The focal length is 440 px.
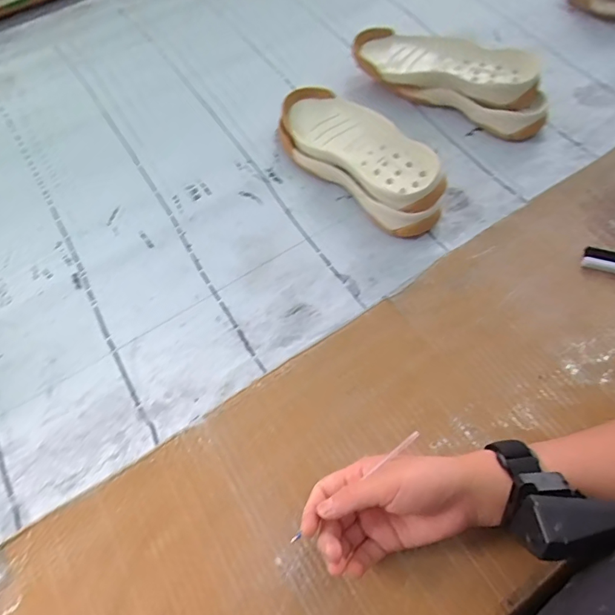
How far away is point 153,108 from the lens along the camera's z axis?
2.200ft

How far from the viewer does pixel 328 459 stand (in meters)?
0.38

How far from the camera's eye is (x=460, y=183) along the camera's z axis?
56.2 cm

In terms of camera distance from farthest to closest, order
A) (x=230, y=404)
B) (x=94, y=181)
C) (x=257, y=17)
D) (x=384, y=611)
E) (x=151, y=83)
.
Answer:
(x=257, y=17)
(x=151, y=83)
(x=94, y=181)
(x=230, y=404)
(x=384, y=611)

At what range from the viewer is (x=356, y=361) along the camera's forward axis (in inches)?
16.40

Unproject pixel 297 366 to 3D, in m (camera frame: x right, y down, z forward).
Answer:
(-0.009, 0.056, 0.417)

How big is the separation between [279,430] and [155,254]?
277mm

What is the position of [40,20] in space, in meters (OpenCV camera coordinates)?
(-0.502, -0.539, 0.829)

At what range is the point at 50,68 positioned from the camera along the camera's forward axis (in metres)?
0.72

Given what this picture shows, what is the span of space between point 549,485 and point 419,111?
0.54 meters

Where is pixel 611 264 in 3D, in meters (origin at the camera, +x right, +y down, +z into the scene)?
(0.305, -0.043, 0.442)

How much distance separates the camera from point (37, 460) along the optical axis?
1.401 ft

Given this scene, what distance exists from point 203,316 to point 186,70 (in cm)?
45.2

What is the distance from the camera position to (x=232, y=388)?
1.475ft

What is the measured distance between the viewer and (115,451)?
42.6cm

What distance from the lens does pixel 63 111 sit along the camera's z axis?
2.218 ft

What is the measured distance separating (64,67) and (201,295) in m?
0.52

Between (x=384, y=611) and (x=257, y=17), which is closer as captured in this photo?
(x=384, y=611)

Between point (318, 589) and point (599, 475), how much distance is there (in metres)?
0.22

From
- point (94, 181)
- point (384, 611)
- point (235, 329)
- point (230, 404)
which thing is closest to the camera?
point (384, 611)

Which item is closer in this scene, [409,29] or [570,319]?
[570,319]

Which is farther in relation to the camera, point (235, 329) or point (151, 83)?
point (151, 83)

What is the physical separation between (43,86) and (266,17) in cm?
38.8
